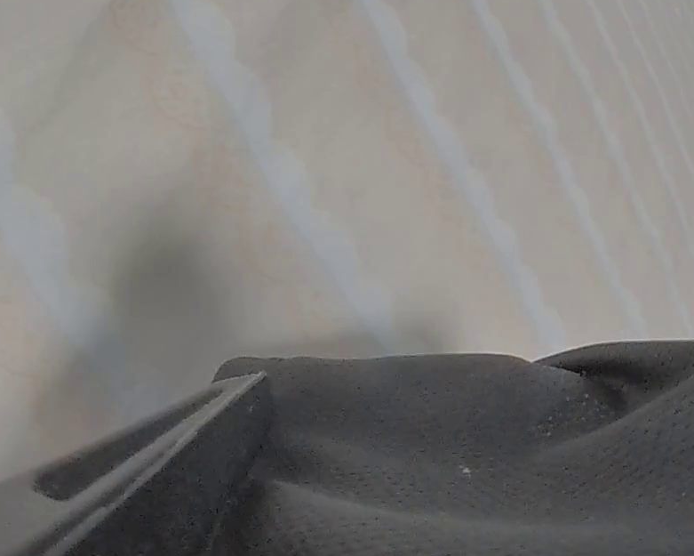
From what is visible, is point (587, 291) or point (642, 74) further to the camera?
point (642, 74)

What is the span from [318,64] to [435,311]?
0.106 meters

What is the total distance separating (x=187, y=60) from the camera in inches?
5.34

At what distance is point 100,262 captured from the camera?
0.125 m

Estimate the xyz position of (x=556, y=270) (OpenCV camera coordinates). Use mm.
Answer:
(110, -1, 231)

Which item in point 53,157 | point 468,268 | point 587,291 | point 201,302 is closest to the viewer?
point 53,157

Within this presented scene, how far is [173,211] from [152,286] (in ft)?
0.071

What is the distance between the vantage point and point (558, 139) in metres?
0.242

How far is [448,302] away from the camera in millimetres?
189

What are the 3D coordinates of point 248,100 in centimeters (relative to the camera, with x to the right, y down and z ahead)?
(-3.4, -5.6, 14.7)

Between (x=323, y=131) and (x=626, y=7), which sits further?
(x=626, y=7)

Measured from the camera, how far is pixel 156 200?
0.133 meters

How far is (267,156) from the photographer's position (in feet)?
0.494

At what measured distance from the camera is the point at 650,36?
0.359 metres

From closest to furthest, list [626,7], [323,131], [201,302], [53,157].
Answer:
[53,157] → [201,302] → [323,131] → [626,7]

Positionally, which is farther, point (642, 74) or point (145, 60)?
point (642, 74)

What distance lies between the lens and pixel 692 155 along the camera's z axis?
389 millimetres

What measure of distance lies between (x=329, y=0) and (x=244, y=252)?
103mm

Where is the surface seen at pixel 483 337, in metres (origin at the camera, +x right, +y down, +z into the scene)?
(0.058, 0.027, 0.199)

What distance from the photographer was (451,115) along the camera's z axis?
0.196 meters

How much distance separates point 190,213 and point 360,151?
66 mm

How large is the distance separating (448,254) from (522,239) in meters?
0.052

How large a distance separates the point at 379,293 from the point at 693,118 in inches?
19.18
